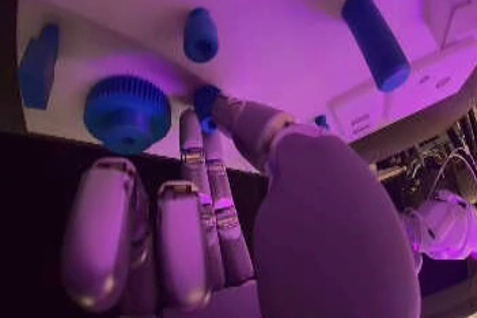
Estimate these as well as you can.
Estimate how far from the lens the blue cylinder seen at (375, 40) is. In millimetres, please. ~59 mm.
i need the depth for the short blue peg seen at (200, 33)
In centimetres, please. ~5.8 cm.
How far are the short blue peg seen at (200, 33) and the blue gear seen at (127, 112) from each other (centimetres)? ~6.7 cm.
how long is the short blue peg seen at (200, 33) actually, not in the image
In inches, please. ~0.8 in.
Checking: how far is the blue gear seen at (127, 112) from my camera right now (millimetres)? ~92 mm.
